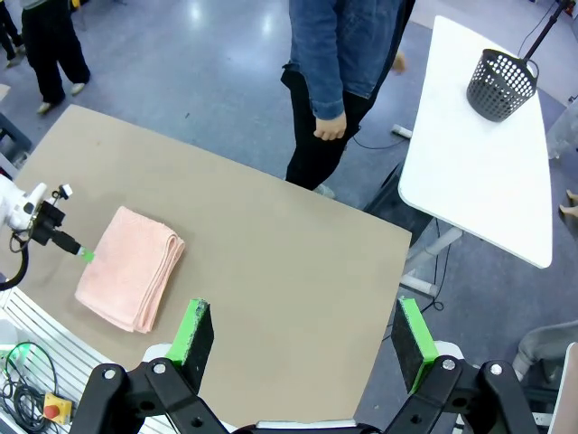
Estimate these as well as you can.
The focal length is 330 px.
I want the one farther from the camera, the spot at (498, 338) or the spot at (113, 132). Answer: spot at (498, 338)
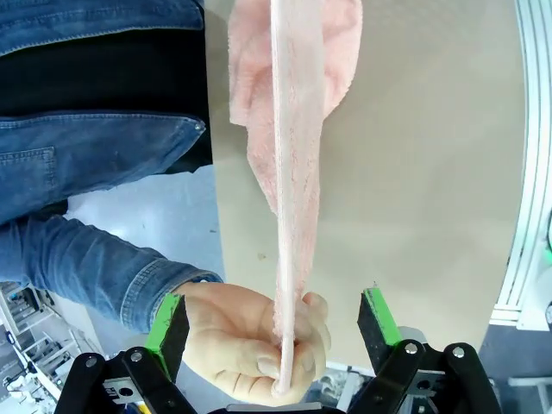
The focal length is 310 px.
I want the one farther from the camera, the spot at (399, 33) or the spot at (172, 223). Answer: spot at (172, 223)
